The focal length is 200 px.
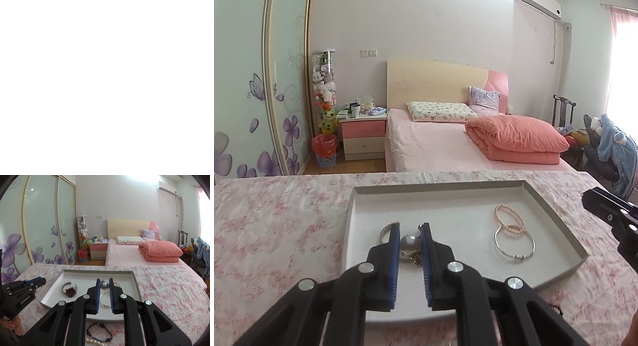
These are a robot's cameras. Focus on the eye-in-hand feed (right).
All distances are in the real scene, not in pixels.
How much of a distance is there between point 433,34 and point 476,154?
150.8 cm

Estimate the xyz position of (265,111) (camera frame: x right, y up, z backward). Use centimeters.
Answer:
(-110.9, 45.3, -98.4)

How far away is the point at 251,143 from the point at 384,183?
3.714 feet

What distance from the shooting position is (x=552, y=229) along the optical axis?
0.907 ft

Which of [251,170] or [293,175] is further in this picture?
[251,170]

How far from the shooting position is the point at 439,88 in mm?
2039

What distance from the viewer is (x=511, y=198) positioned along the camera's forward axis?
354mm

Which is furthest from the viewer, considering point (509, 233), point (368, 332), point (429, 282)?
point (509, 233)

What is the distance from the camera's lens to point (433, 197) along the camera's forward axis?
1.076ft

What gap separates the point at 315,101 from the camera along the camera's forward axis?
167.5 cm

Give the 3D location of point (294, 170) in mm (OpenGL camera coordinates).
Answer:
(-1186, 39, -1484)

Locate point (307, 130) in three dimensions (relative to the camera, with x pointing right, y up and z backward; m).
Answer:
(-1.283, 0.485, -1.827)

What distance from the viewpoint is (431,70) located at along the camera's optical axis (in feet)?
6.344

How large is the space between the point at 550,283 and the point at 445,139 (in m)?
1.305

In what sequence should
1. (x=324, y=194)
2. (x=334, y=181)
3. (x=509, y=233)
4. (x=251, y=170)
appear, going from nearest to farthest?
(x=509, y=233) < (x=324, y=194) < (x=334, y=181) < (x=251, y=170)

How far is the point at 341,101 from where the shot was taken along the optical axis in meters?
1.933

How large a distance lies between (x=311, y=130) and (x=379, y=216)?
2132 mm

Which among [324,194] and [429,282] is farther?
[324,194]

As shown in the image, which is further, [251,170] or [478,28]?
[478,28]

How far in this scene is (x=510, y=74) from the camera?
217.8 centimetres

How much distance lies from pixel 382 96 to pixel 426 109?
1.916 feet

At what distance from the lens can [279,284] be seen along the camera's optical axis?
0.157 meters

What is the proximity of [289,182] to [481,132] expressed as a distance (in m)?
1.289
